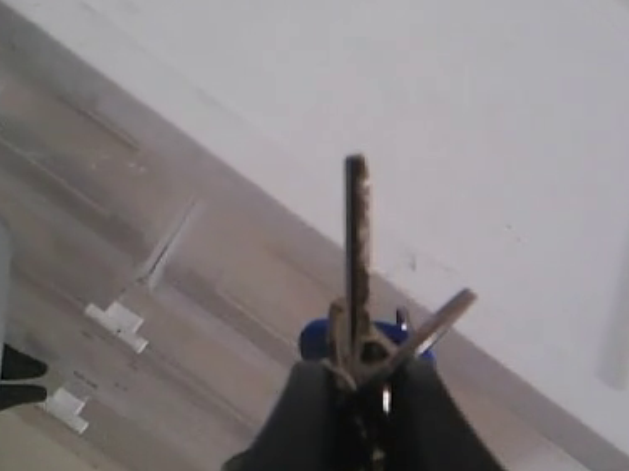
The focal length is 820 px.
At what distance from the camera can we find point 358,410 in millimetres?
104

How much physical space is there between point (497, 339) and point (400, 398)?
0.153m

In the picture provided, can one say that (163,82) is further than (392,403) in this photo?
Yes

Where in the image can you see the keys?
(358,289)

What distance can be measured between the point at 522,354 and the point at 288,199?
86 mm

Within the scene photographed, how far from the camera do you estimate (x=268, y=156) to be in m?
0.251

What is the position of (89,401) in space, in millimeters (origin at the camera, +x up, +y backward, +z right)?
(-88, -451, -118)

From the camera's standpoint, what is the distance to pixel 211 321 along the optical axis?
33.0 centimetres

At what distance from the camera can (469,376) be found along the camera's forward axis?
0.257 m

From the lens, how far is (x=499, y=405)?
0.260m

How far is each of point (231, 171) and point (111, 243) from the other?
95 mm

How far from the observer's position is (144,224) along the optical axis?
0.998ft

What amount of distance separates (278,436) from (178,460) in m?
0.378

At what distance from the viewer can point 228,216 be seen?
10.74 inches

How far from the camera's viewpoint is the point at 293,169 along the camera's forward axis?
252mm

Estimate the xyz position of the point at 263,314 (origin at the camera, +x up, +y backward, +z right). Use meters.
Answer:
(-0.029, -0.309, -0.019)

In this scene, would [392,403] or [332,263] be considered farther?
[332,263]
